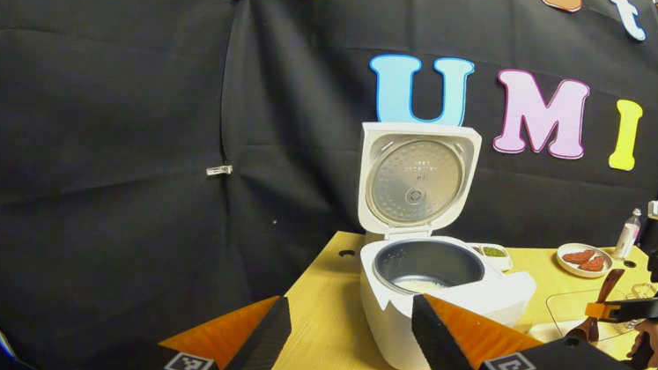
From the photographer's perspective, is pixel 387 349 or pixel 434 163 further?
pixel 434 163

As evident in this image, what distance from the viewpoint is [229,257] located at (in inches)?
39.30

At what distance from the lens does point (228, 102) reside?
897 millimetres

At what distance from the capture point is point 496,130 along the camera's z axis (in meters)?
0.760

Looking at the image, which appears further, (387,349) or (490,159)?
(490,159)

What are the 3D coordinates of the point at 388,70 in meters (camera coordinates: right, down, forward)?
(0.180, -0.406, 0.795)

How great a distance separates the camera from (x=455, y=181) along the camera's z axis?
52.5 cm

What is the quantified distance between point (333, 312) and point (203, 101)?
78.5cm

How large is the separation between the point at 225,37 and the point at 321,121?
1.658 feet

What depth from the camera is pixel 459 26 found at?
69.7 centimetres

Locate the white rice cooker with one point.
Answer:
(440,289)

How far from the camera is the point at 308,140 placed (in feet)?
2.987

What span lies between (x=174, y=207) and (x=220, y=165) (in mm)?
249

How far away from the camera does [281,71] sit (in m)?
0.864

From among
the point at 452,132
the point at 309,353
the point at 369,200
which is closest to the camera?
the point at 309,353

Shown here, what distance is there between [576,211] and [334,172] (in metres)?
0.860

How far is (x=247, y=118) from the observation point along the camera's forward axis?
92.8 cm

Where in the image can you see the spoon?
(606, 287)

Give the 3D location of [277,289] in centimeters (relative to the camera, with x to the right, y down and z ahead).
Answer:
(-21.6, 49.0, 108.2)
